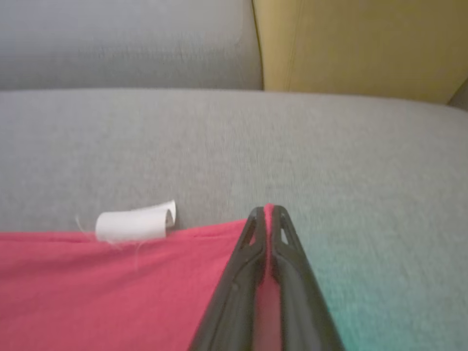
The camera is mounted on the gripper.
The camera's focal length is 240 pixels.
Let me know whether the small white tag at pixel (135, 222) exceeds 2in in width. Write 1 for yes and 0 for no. 0
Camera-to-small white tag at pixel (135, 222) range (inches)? The depth is 4.9in.
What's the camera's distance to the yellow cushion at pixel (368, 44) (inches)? 11.5in or so.
